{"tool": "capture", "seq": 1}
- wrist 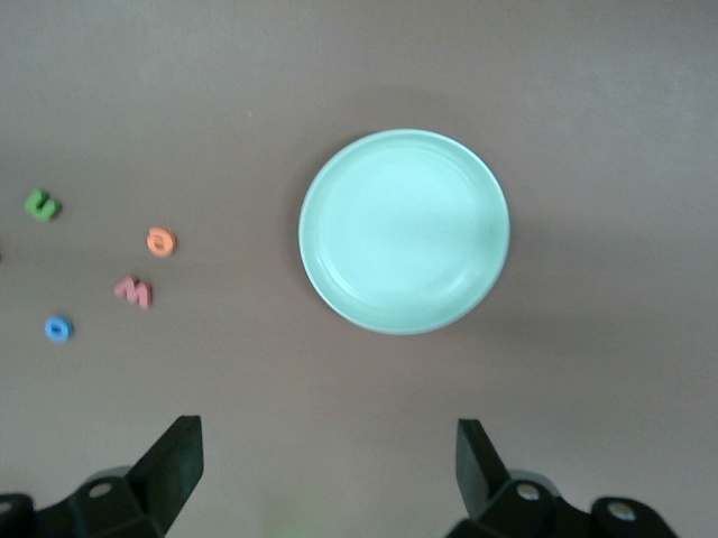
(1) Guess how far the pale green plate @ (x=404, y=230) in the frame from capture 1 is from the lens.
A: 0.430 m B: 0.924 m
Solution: A
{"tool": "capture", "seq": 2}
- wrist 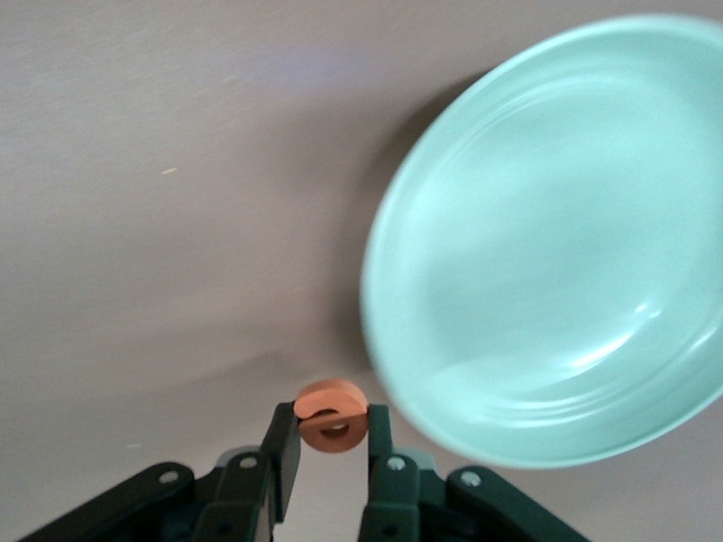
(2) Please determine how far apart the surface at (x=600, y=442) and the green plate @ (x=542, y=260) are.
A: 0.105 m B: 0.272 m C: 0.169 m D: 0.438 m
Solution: A
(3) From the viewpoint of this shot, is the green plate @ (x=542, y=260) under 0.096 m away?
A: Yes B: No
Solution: B
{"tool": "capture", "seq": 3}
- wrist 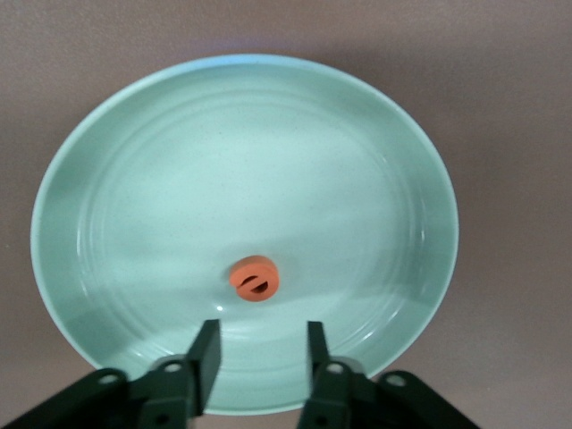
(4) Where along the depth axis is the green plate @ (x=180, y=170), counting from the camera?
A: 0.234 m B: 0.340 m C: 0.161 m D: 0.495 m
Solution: C
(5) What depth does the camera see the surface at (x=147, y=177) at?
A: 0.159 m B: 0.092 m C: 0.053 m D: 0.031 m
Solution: A
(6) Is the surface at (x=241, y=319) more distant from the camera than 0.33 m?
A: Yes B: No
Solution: B
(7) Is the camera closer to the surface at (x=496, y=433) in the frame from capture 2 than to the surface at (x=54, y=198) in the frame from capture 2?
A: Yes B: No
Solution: B
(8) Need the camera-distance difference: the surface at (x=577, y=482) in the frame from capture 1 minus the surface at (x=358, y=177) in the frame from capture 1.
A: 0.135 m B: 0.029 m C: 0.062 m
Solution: A
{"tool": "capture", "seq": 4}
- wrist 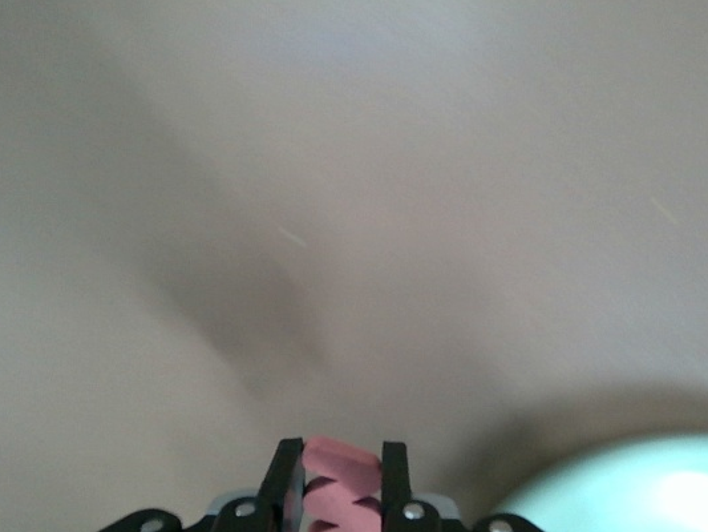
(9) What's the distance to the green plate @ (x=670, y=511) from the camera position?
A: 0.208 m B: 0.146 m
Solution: A
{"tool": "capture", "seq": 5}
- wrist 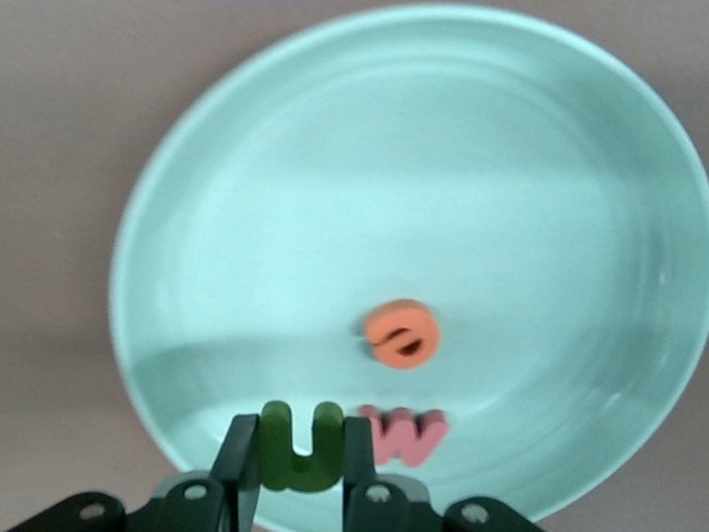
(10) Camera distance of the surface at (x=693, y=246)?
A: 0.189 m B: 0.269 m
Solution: A
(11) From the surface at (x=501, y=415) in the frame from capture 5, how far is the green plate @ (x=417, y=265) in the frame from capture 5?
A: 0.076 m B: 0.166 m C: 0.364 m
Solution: A
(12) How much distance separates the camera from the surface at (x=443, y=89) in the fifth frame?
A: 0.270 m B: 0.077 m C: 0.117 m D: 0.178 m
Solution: D
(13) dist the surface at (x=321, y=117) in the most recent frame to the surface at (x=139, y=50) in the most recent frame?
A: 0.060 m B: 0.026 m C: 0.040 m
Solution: A
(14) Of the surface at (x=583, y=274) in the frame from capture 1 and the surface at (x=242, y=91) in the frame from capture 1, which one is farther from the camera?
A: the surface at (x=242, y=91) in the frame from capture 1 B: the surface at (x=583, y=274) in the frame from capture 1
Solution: B
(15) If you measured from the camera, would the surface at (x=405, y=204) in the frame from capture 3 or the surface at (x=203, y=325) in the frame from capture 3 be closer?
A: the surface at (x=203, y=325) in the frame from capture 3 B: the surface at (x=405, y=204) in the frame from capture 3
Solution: A
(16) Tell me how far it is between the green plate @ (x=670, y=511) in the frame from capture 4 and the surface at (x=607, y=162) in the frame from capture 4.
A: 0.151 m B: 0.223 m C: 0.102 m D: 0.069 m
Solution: A
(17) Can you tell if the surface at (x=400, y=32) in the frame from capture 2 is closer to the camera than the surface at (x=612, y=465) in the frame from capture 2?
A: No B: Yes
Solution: B
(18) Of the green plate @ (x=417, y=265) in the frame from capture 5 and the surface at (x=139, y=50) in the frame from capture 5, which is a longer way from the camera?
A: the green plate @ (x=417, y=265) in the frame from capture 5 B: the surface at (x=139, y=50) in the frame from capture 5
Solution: A
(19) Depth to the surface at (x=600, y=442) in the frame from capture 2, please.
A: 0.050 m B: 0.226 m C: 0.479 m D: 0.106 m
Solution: B
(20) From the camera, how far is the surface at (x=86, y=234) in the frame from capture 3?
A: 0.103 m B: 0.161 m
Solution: B
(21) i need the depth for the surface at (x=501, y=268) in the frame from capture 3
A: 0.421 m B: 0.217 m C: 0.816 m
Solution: B
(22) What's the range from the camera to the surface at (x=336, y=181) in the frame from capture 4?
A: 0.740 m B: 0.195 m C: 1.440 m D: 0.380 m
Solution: B
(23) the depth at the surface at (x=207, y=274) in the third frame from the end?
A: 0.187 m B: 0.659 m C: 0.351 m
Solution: A
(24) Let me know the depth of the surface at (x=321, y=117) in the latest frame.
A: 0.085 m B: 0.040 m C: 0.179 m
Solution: C
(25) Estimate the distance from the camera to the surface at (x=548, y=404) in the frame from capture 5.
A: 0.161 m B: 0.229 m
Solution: B
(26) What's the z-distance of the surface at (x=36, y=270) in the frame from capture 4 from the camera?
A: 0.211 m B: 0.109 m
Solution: A
